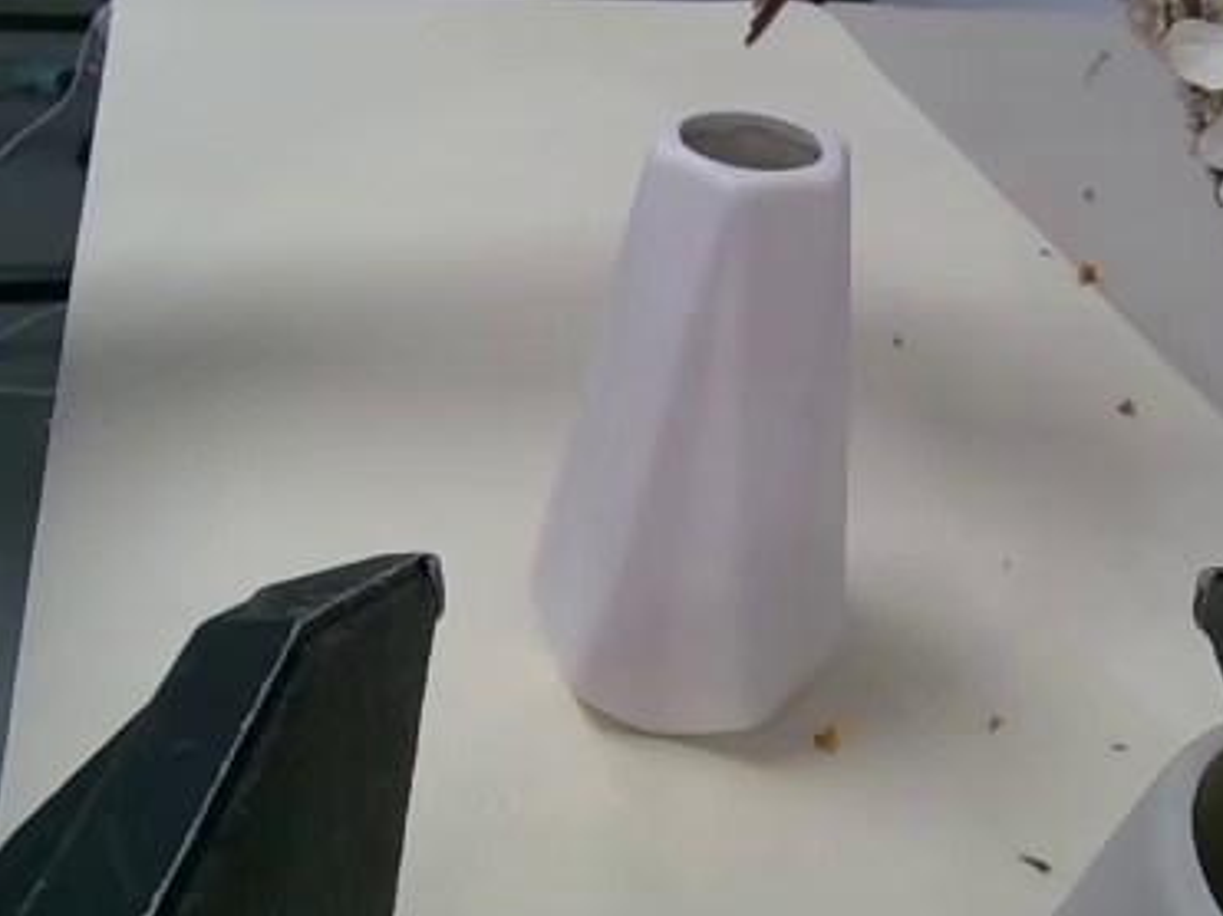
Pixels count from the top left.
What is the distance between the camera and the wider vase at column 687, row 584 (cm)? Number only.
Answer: 29.6
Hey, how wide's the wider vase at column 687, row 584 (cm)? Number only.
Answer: 6.3
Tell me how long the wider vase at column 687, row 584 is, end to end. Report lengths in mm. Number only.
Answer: 146
